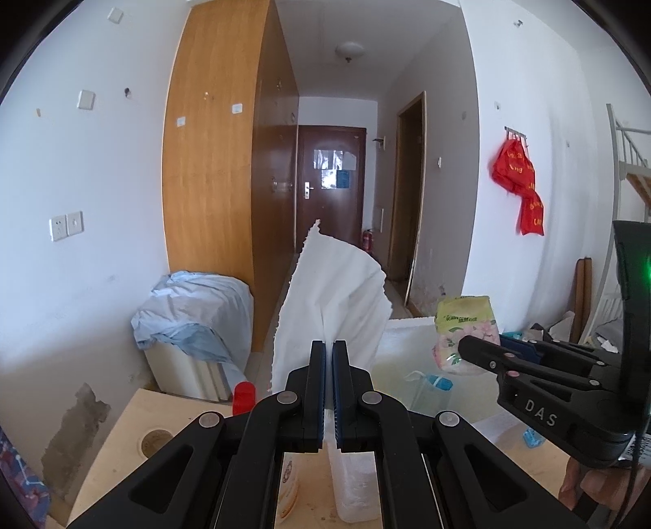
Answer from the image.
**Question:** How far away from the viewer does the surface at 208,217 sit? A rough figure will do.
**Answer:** The surface at 208,217 sits about 129 cm away.

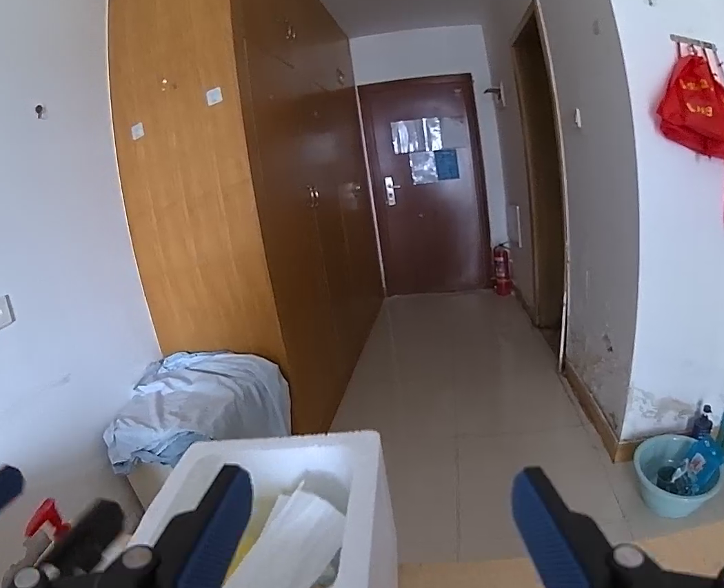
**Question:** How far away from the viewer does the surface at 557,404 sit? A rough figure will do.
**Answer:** The surface at 557,404 sits about 184 cm away.

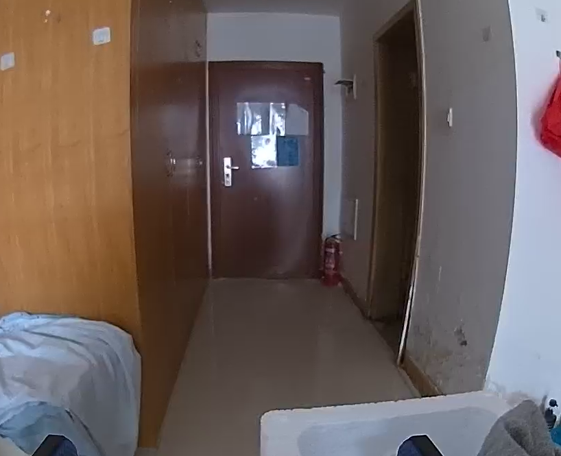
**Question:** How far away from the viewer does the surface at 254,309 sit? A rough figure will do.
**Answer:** The surface at 254,309 sits about 310 cm away.

